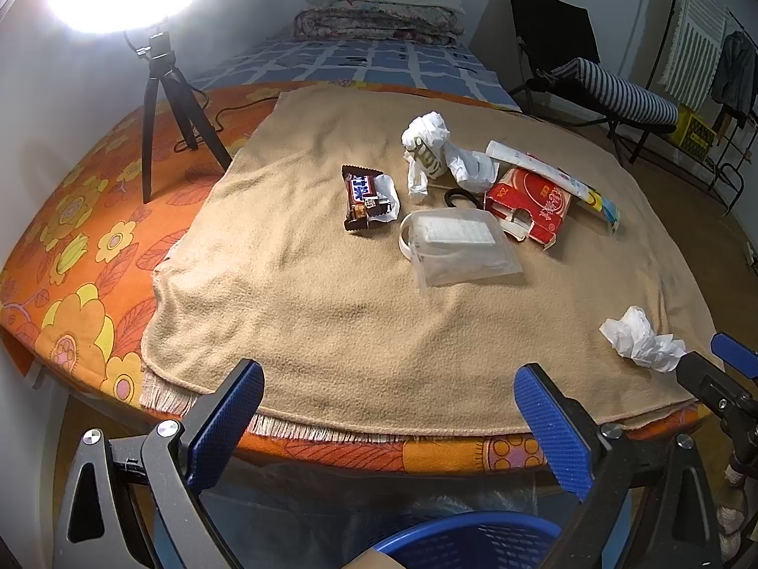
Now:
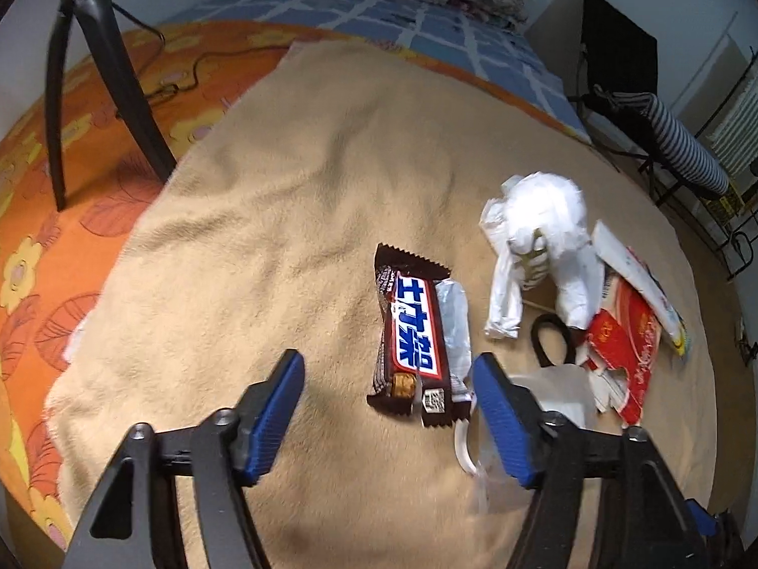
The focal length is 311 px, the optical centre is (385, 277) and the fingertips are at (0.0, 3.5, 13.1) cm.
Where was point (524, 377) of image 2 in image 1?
[434, 210]
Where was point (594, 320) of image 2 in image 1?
[493, 188]
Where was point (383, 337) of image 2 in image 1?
[347, 198]
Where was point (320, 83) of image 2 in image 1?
[303, 113]
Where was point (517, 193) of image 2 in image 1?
[410, 125]
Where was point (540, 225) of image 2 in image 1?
[417, 133]
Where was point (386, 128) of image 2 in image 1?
[345, 127]
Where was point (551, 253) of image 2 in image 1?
[426, 143]
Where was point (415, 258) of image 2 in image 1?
[362, 169]
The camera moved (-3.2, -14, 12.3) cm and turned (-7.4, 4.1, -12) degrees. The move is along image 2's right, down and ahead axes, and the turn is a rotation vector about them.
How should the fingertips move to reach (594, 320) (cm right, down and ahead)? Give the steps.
Match in image 1: (493, 188)
Lens distortion: too large to triangulate
Depth ≈ 17.8 cm
Right of the camera ≈ 14.5 cm
Down from the camera ≈ 3.0 cm
Offset = (right, down, depth) - fingertips = (14.5, 3.0, 17.8) - (0.0, 3.5, 13.1) = (14.5, -0.5, 4.7) cm
Between the fingers? no
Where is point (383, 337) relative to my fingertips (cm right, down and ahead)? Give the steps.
Match in image 1: (347, 198)
Lens distortion: small
With the camera's turn undone = (347, 198) rotated by (7.4, -4.1, 12) degrees = (345, 144)
Disparity in y = 144 - 337 = -193 px
Pixels from centre = 144 - 277 = -133 px
Depth = (focal length · move down - pixels from centre · move ahead) / disparity = (311 · (-14) - (-133) · 12.3) / (-193) = (-4354 - (-1635.9)) / (-193) = -2718.1 / (-193) = 14.1 cm
Right of the camera = (x - centre x) · depth / focal length = (383 - 385) · 14.1 / 311 = -0.1 cm
Down from the camera = (y - centre y) · depth / focal length = (337 - 277) · 14.1 / 311 = 2.7 cm
Offset = (right, down, depth) - fingertips = (-0.1, 2.7, 14.1) - (0.0, 3.5, 13.1) = (-0.1, -0.8, 1.0) cm
Between the fingers? maybe
